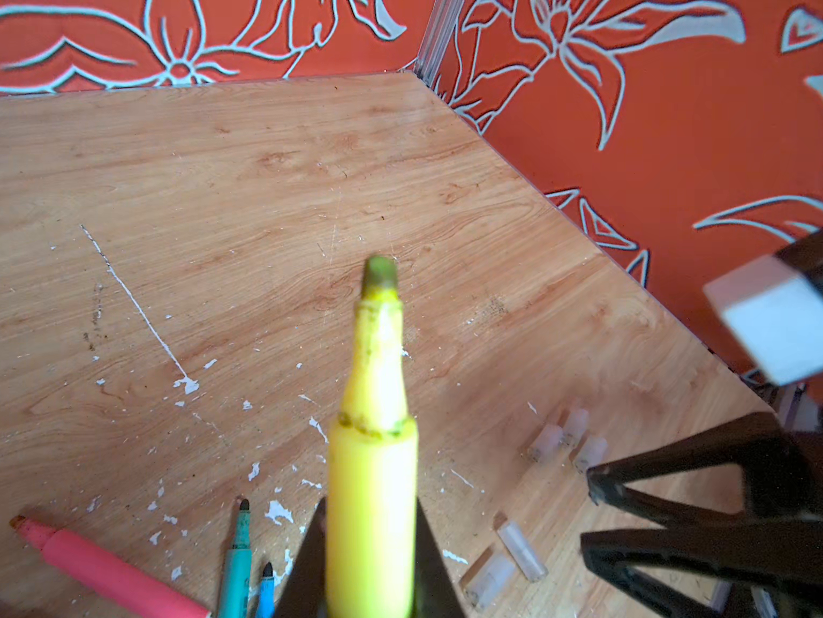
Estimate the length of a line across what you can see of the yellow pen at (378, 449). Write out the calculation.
Actual size: about 1.4 cm
Endpoints: (329, 448), (417, 451)
Size in the image = sqrt((417 - 329)^2 + (451 - 448)^2) = 88 px
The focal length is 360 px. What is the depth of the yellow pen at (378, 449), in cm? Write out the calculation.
Distance from the camera = focal length * actual size / size in the image = 360 * 1.4 / 88 = 5.7 cm
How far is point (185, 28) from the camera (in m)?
0.452
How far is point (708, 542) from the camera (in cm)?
12.9
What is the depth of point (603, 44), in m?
0.503
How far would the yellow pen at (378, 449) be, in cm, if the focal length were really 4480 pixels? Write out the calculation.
Distance from the camera = focal length * actual size / size in the image = 4480 * 1.4 / 88 = 71.3 cm
